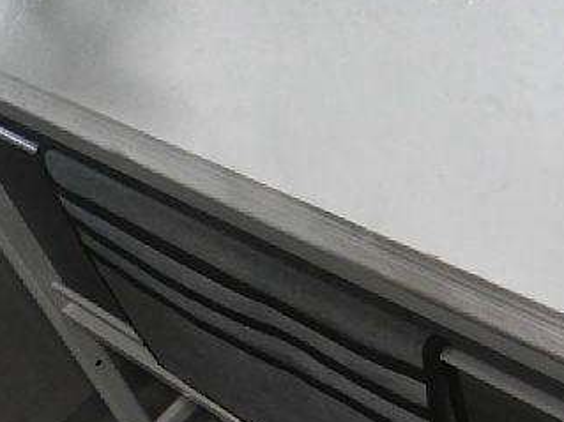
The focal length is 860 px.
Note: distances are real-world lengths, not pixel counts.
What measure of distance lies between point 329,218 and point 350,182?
22mm

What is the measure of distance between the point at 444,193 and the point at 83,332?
2.572 feet

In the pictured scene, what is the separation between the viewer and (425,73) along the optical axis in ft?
1.222

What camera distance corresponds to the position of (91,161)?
2.168 feet

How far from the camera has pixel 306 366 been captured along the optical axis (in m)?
0.612

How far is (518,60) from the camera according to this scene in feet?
1.121

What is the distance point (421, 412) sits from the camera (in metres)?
0.535

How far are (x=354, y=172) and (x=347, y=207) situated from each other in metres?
0.018

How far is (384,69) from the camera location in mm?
387

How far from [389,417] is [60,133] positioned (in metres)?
0.281

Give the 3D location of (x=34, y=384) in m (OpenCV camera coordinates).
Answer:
(-0.333, 0.236, 1.206)

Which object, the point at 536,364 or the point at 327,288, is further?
the point at 327,288

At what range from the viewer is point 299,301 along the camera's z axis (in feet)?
1.827

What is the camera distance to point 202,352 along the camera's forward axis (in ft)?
2.457

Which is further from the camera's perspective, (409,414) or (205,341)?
(205,341)

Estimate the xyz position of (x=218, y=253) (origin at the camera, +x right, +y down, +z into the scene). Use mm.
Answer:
(-43, 29, 597)

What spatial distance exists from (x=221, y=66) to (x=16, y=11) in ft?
0.592

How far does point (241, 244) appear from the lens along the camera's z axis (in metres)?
0.570

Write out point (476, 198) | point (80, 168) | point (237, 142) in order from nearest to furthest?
1. point (476, 198)
2. point (237, 142)
3. point (80, 168)

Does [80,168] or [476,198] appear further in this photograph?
[80,168]

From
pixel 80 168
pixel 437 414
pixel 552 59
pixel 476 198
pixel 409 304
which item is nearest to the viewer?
pixel 552 59

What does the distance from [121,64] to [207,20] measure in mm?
76

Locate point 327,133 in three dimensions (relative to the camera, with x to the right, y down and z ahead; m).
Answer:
(0.022, -0.037, 0.414)
